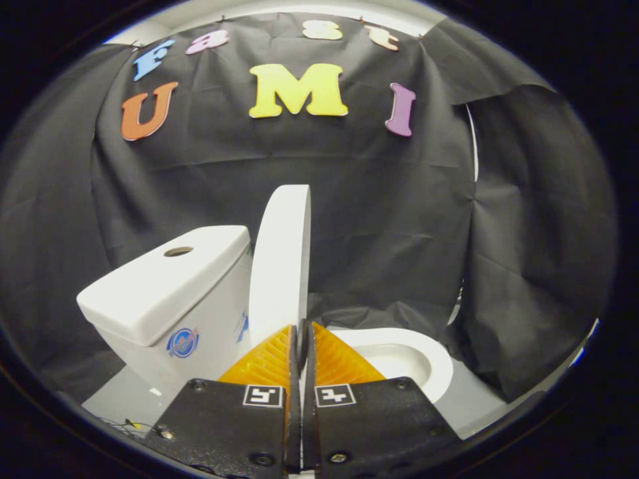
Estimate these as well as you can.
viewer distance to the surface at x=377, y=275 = 44.0 in
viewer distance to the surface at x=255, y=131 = 29.3 in
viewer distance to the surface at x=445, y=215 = 37.4 in
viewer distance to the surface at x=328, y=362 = 3.5 in
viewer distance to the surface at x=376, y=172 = 35.2 in
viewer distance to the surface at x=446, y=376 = 12.6 in
